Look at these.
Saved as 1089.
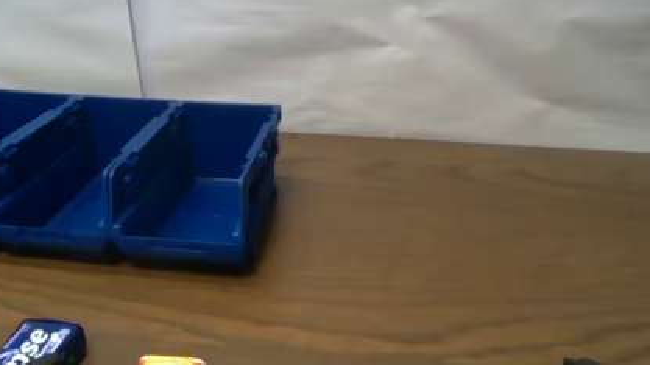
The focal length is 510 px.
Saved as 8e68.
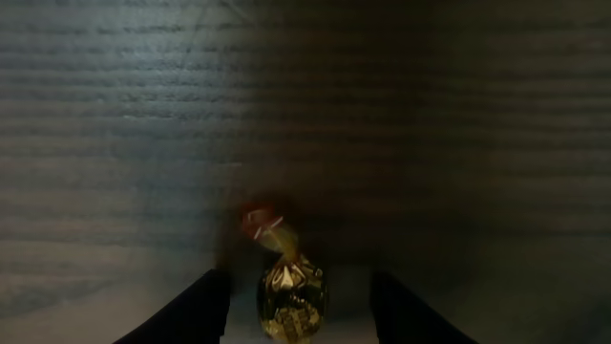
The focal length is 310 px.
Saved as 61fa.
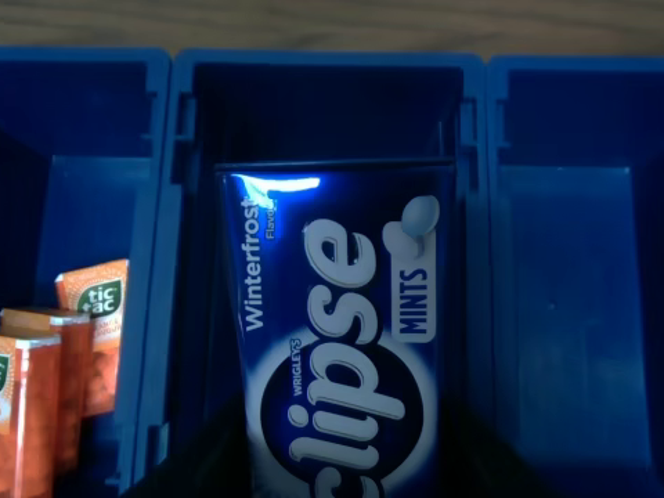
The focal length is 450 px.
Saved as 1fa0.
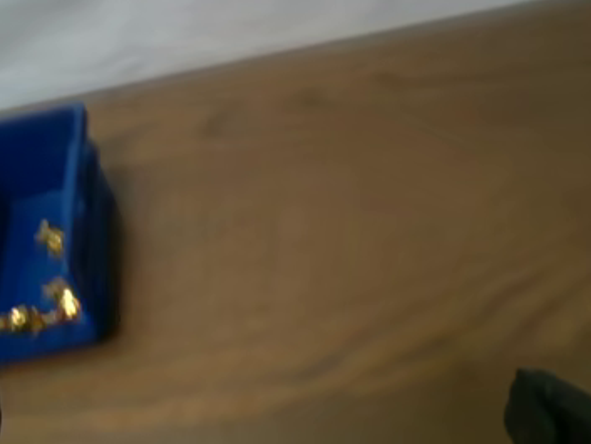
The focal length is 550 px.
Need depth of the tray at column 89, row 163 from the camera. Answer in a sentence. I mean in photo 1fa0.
The tray at column 89, row 163 has a depth from the camera of 390 mm.

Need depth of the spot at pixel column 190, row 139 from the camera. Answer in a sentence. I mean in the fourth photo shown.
From where the picture was taken, the spot at pixel column 190, row 139 is about 490 mm away.

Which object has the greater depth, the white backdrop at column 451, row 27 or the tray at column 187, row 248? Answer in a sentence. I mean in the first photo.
Out of the white backdrop at column 451, row 27 and the tray at column 187, row 248, the one further from the camera is the white backdrop.

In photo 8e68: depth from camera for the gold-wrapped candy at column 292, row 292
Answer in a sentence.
The gold-wrapped candy at column 292, row 292 has a depth from the camera of 83 mm.

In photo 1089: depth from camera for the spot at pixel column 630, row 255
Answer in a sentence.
From the look of it, the spot at pixel column 630, row 255 is 428 mm from the camera.

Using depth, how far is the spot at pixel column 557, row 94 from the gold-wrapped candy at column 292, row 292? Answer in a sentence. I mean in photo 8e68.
The vector from the spot at pixel column 557, row 94 to the gold-wrapped candy at column 292, row 292 has a length of 86 mm.

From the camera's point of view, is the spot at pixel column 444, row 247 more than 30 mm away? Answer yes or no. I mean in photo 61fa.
Yes.

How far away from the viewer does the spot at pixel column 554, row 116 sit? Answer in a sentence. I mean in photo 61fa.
Looking through the camera, the spot at pixel column 554, row 116 is about 171 mm away.

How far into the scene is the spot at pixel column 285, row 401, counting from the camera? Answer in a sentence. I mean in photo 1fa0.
The spot at pixel column 285, row 401 lies at roughly 326 mm from the camera.

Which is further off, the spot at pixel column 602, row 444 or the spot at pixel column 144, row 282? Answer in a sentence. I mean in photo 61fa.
Of the spot at pixel column 602, row 444 and the spot at pixel column 144, row 282, the one sitting further away is the spot at pixel column 602, row 444.

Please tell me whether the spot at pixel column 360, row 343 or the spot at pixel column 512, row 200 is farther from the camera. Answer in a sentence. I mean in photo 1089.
Seen from the camera, of the spot at pixel column 360, row 343 and the spot at pixel column 512, row 200 the further one is the spot at pixel column 512, row 200.

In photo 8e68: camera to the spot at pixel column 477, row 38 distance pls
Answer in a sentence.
Relative to the camera, the spot at pixel column 477, row 38 sits at a depth of 75 mm.

